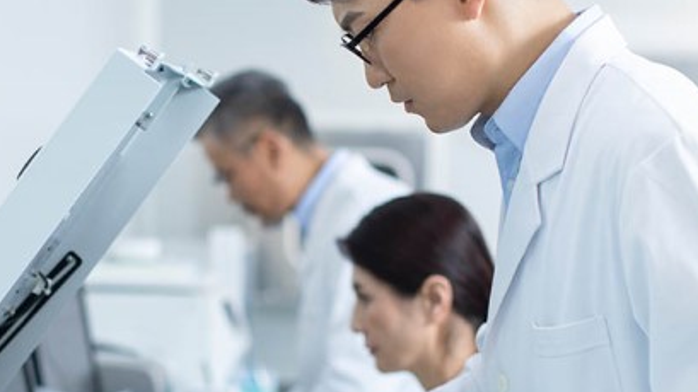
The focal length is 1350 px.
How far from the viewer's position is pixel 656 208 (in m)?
1.37

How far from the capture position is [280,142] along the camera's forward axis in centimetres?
365

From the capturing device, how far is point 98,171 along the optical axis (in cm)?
131

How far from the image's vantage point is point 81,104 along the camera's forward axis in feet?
4.30

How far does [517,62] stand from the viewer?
5.23 feet

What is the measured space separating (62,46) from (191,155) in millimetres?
1935

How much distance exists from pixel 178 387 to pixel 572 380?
2474 mm

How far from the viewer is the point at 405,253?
98.9 inches

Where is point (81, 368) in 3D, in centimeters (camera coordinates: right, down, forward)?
(-65, 42, 324)

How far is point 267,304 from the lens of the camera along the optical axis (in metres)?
5.52

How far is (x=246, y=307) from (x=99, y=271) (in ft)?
5.26

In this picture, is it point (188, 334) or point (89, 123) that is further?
point (188, 334)

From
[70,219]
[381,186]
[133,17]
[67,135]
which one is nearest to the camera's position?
[67,135]

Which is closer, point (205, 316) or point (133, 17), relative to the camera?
point (205, 316)

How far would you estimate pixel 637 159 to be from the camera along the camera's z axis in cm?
142

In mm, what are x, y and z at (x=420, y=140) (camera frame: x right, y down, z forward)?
(286, -223, 5478)

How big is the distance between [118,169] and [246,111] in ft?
6.58

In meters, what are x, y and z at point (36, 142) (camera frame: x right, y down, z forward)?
(-0.78, -0.14, 3.36)

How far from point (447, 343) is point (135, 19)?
3.03m

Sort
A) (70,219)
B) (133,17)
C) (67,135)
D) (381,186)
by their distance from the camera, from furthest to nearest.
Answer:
(133,17), (381,186), (70,219), (67,135)

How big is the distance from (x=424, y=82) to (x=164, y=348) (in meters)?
2.40

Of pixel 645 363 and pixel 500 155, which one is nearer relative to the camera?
pixel 645 363

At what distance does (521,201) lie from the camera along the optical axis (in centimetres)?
160
